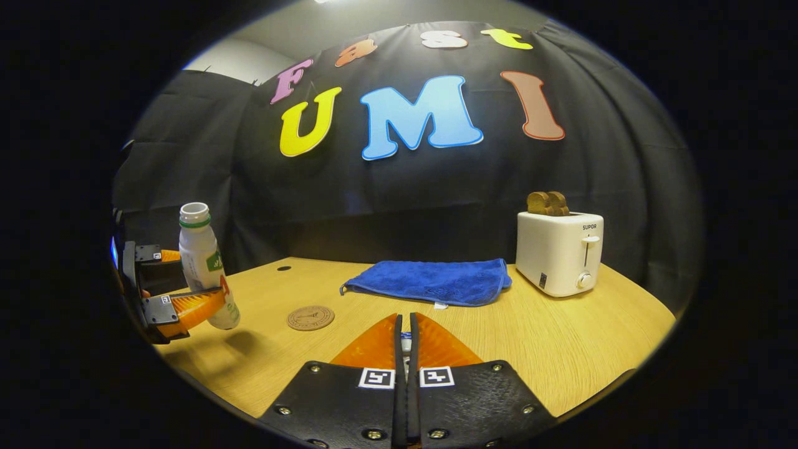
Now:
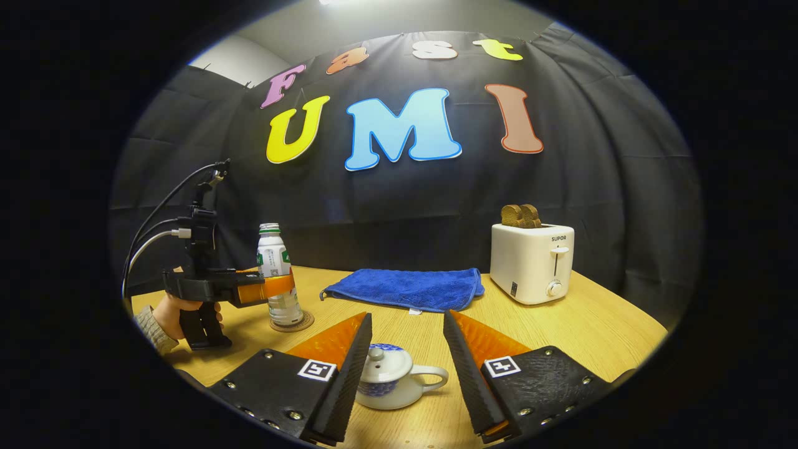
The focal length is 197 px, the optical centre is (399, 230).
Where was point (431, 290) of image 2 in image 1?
[457, 283]
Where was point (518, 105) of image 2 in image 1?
[535, 92]
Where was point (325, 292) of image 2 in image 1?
[345, 286]
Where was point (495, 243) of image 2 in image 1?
[522, 232]
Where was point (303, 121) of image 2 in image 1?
[315, 113]
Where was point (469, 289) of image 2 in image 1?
[496, 280]
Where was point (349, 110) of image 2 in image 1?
[363, 99]
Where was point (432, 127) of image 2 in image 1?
[451, 114]
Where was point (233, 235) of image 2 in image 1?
[250, 231]
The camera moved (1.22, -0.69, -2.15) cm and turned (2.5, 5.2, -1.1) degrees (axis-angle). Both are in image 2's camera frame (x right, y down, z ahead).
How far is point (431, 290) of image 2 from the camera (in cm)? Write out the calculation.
In image 1: (457, 283)
Lens distortion: too large to triangulate
Depth by eye ≈ 38.0 cm
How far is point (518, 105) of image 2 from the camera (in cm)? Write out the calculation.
In image 1: (535, 92)
Lens distortion: too large to triangulate
Depth by eye ≈ 46.6 cm
